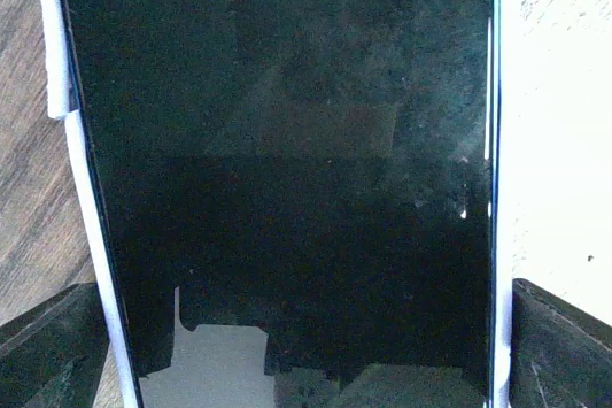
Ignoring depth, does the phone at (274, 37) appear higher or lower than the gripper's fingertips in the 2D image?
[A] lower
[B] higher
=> [B] higher
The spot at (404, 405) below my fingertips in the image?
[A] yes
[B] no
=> [A] yes
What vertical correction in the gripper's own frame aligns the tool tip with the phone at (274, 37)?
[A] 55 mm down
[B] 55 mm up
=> [B] 55 mm up
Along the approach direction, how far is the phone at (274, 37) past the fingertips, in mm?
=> 7 mm
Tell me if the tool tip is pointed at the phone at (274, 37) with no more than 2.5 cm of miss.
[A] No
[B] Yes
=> [A] No
